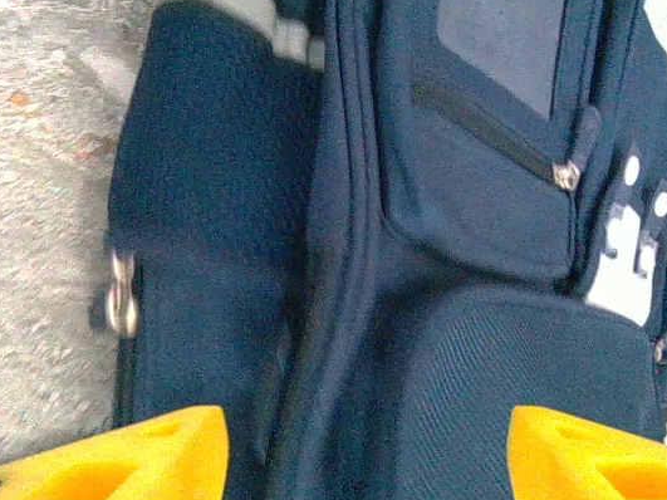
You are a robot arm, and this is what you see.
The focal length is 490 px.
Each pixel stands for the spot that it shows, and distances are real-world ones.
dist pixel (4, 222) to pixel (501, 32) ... 0.19 meters.
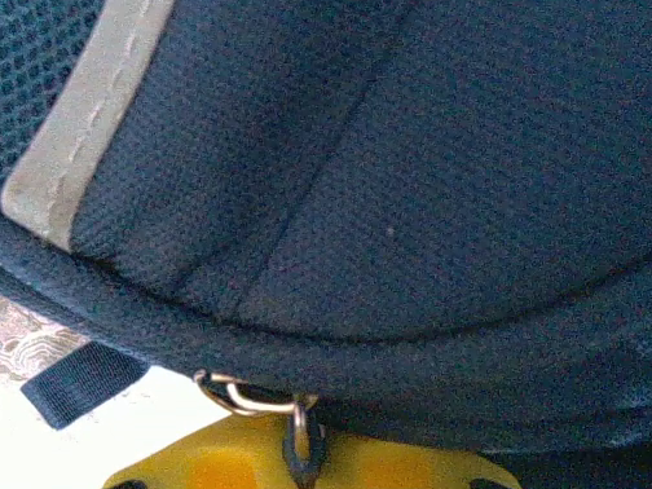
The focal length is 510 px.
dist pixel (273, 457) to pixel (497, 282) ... 0.04 meters.
